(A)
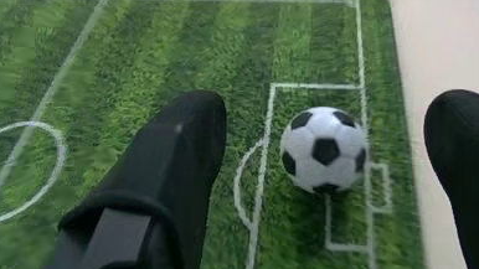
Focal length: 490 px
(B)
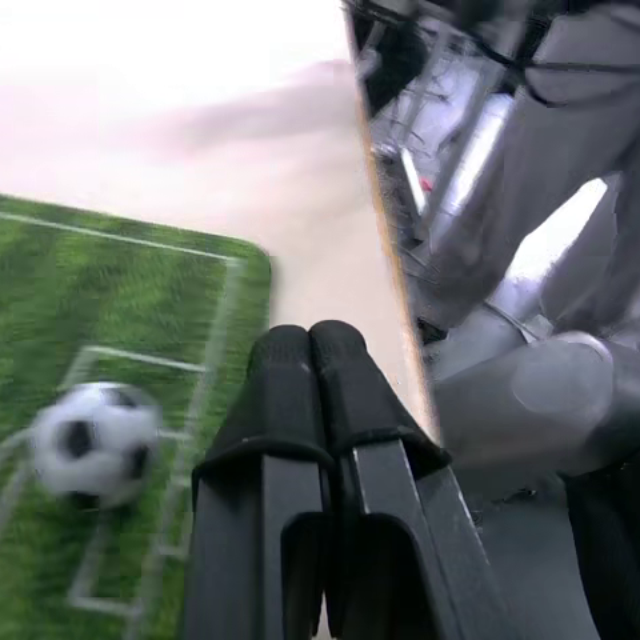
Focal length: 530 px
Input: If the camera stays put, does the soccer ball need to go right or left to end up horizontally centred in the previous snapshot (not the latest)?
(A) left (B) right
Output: (A) left
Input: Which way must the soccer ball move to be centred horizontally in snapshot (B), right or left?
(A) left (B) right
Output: (B) right
